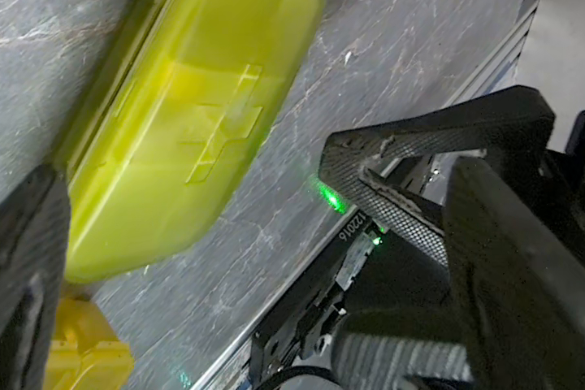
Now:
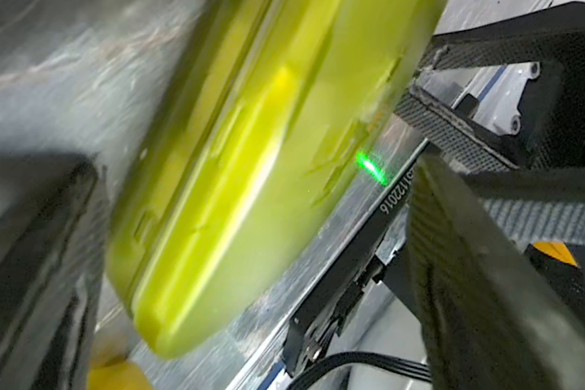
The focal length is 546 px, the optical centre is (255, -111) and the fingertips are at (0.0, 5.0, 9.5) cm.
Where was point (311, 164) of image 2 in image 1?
[186, 137]
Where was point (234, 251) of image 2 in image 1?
[123, 192]
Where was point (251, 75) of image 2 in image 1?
[142, 60]
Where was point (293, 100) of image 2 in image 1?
[167, 82]
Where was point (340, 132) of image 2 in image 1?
[213, 119]
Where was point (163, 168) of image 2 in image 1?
[85, 120]
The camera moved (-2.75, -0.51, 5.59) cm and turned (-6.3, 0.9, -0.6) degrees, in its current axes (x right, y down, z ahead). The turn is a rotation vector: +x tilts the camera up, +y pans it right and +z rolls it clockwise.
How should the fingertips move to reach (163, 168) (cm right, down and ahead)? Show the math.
Same point in image 1: (85, 120)
Lens distortion: small
Without the rotation = (85, 120) rotated by (6.3, -0.9, 0.6) degrees = (80, 51)
Disparity in y = 51 - 168 = -117 px
Pixels from centre = 51 - (-111) = 162 px
Depth = (focal length × move down - pixels from centre × move ahead) / disparity = (546 × (-0.51) - 162 × 5.59) / (-117) = (-278.46 - 905.58) / (-117) = -1184.04 / (-117) = 10.1 cm
Right of the camera ≈ -1.7 cm
Down from the camera ≈ 4.8 cm
From the fingertips = (right, down, depth) - fingertips = (-1.7, 4.8, 10.1) - (0.0, 5.0, 9.5) = (-1.7, -0.2, 0.6) cm
If I closed now, would that point be between the fingertips? maybe
